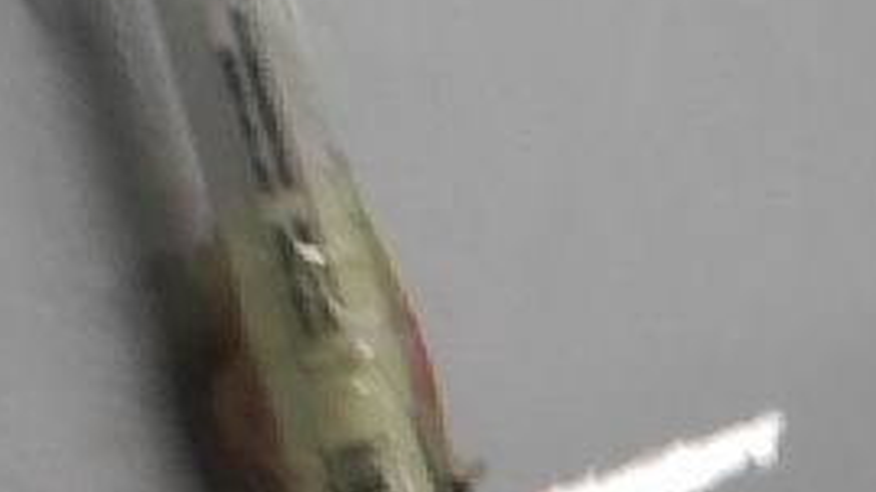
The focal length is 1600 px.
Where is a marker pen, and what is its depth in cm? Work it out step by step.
Pixel: (369, 477)
Edges: (253, 370), (414, 329)
Span in the image = sqrt((414 - 253)^2 + (370 - 329)^2) = 166 px
Real span ≈ 1.9 cm
Distance = focal length * real span / span in the image = 1600 * 1.9 / 166 = 18.3 cm
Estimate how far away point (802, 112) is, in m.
0.248
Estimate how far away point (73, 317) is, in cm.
18.0
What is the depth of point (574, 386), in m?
0.214
